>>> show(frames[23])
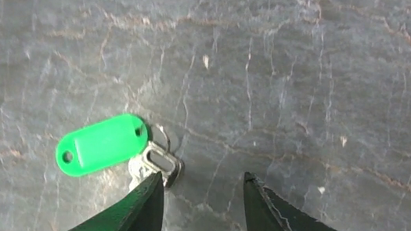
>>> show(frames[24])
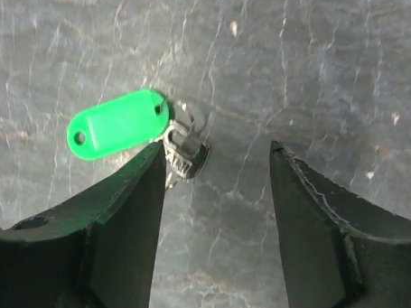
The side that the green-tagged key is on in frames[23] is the left.
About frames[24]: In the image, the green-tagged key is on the left.
